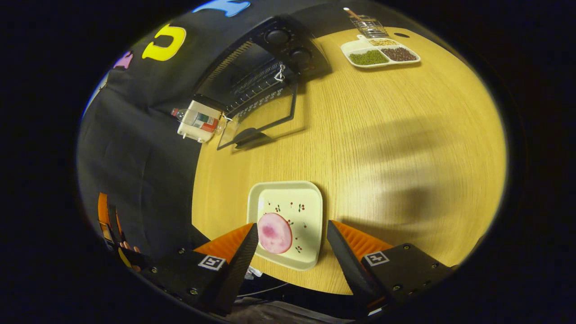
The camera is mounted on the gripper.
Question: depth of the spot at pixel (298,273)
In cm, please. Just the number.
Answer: 16.0

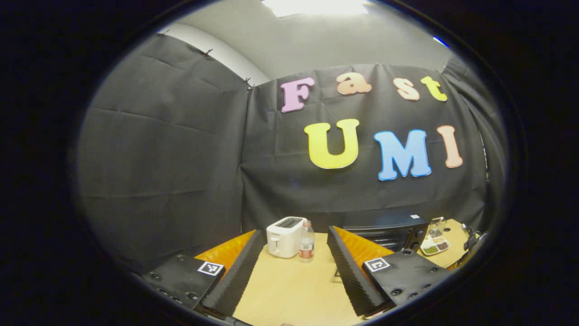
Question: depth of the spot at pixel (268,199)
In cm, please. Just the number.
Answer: 96.7

